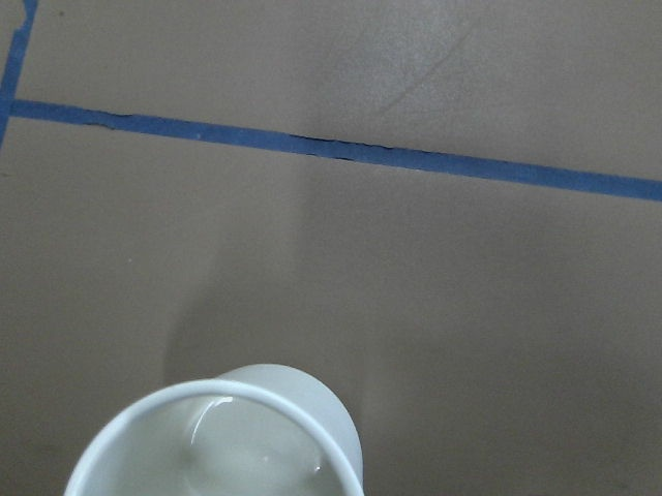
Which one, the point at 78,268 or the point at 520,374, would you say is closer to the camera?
the point at 520,374

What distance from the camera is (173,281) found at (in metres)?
0.243

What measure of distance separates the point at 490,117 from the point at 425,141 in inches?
1.37

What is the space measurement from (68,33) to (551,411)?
319 mm

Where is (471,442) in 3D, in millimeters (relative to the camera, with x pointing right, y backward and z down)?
(65, -223, 92)

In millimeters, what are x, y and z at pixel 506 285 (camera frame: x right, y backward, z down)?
(84, -231, 19)

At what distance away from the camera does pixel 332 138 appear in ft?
0.808

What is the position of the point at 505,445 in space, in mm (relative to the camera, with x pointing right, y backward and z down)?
(80, -222, 93)

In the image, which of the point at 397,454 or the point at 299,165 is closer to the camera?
the point at 397,454

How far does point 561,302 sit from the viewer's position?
228 millimetres

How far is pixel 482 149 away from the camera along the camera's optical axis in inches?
9.45

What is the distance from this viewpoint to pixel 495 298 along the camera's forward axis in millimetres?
231

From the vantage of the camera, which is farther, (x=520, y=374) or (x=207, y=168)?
(x=207, y=168)

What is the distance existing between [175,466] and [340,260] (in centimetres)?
12.1

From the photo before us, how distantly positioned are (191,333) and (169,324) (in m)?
0.012

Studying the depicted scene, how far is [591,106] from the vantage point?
0.784ft

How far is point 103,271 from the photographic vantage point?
246 mm

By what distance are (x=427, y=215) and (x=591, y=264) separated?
8.1 cm

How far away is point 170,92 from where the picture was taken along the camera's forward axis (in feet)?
0.838

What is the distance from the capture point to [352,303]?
235mm

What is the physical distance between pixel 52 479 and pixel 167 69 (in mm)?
217
